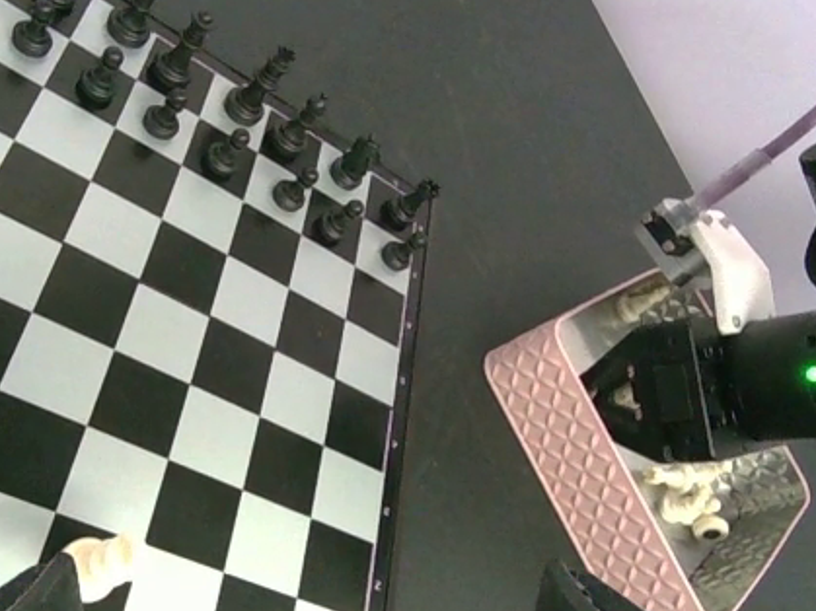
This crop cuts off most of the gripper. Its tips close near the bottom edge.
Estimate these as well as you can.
How far must the fingertips go to be at the board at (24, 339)? Roughly is fine. Spell it out.

one hundred ninety-five millimetres

